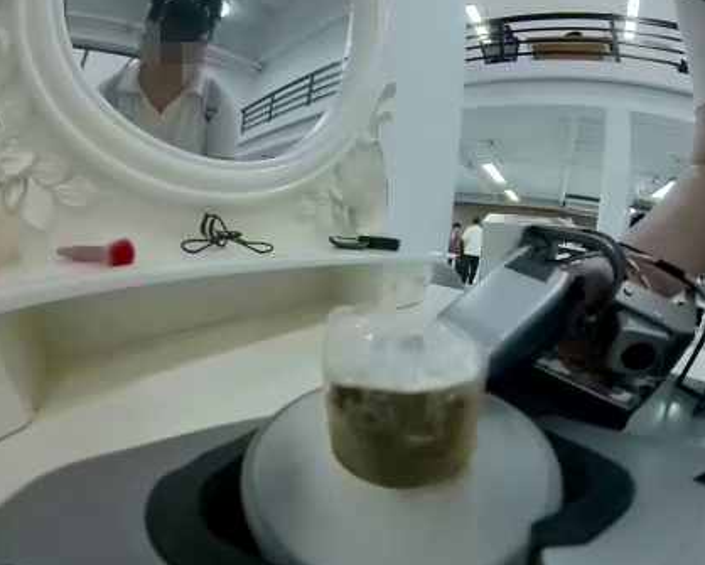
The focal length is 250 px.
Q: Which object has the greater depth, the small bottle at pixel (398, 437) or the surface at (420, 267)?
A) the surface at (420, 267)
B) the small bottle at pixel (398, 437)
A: A
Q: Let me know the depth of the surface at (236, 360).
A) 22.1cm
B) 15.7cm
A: A
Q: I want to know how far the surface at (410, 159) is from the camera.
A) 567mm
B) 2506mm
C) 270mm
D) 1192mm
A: A
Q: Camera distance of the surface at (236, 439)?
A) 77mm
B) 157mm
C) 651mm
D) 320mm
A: A
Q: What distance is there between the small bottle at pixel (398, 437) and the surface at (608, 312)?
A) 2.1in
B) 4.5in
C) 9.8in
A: B
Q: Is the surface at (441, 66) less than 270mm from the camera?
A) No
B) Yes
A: A
